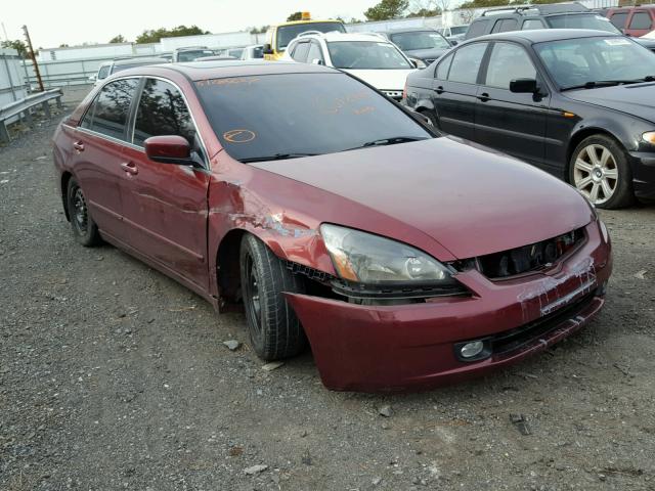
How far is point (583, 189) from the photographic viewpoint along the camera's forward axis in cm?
633

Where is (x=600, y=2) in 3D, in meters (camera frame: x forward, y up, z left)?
(34.22, 12.18, -13.66)

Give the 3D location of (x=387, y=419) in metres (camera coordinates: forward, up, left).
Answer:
(3.01, -0.77, -0.26)

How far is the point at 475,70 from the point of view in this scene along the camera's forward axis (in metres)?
7.58

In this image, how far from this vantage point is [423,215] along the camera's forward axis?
10.0 ft

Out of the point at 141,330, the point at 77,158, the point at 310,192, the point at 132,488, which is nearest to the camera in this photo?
the point at 132,488

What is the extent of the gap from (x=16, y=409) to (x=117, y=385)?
1.57 ft

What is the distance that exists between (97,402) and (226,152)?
57.8 inches

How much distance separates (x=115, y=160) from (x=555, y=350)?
3.19 meters

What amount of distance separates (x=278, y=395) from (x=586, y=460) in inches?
55.4

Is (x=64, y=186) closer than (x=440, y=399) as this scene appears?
No

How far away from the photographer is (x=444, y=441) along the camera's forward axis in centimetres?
281

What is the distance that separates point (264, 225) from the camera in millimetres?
3320

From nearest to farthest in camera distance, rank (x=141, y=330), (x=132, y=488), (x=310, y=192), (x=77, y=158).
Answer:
(x=132, y=488)
(x=310, y=192)
(x=141, y=330)
(x=77, y=158)

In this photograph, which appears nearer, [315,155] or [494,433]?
[494,433]

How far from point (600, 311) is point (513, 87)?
12.3 feet

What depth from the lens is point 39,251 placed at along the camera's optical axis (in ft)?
20.0

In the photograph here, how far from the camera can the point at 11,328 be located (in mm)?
4375

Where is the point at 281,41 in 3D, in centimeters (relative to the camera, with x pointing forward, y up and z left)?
(1658, 496, 111)

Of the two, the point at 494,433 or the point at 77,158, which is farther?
the point at 77,158

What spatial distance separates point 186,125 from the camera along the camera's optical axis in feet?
13.5

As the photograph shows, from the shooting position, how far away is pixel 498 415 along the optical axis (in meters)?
2.96

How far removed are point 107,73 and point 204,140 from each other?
16171 millimetres
